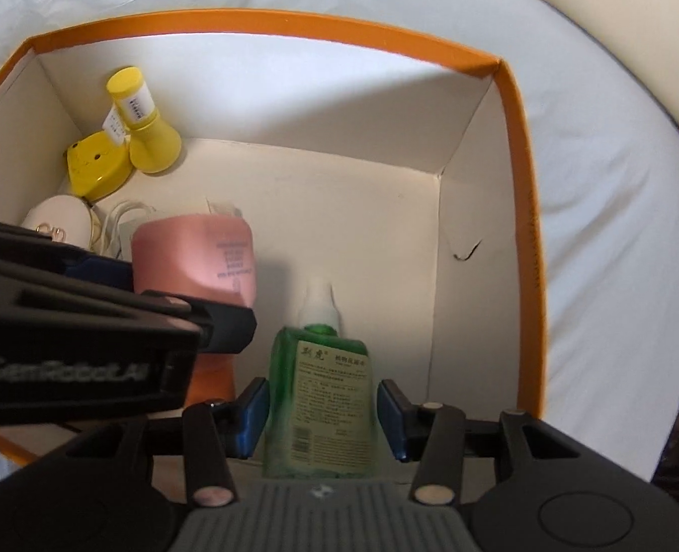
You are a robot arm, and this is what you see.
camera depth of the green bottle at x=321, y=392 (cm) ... 12.6
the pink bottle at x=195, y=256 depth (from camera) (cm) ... 12.9
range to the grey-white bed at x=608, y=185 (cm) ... 30.2
